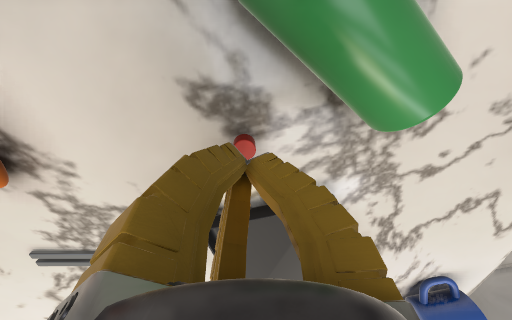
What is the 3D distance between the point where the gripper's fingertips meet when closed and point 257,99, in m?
0.06

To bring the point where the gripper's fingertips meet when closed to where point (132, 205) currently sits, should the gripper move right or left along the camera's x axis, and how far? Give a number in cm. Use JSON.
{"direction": "left", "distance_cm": 2.4}

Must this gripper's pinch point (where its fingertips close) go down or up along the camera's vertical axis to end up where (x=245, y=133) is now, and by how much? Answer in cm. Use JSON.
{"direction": "up", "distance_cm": 3.0}

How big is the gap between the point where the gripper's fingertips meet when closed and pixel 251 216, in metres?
0.08

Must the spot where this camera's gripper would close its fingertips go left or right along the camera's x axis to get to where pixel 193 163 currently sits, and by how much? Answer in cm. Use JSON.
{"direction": "left", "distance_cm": 1.7}

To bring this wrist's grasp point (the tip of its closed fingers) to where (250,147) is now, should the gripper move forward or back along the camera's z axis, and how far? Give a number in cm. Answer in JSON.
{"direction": "forward", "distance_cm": 2.6}

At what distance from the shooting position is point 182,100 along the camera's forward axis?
15.1 centimetres

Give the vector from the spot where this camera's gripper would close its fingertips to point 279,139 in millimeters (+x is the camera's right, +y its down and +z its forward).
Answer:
(30, -25, 38)

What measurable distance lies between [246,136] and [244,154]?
1.6cm

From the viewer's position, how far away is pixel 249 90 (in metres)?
0.15

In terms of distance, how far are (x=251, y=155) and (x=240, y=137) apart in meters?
0.02

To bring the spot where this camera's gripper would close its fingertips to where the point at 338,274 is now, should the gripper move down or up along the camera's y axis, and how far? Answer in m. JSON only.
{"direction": "down", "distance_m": 0.028}

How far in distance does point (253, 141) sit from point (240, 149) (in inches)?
0.52

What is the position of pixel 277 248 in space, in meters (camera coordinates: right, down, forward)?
(0.028, 0.116, 0.250)

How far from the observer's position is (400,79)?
0.10 m

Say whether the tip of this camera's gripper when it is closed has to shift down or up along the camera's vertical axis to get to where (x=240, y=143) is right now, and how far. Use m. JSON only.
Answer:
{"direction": "up", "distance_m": 0.020}

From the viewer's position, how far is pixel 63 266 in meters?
0.25

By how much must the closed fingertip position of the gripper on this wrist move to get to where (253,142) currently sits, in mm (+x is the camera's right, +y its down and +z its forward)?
(6, -22, 27)

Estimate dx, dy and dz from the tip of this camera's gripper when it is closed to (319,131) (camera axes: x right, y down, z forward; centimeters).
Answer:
(6.6, -3.2, 3.6)

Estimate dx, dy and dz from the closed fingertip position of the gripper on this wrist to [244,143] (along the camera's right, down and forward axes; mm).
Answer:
(-1, -20, 24)
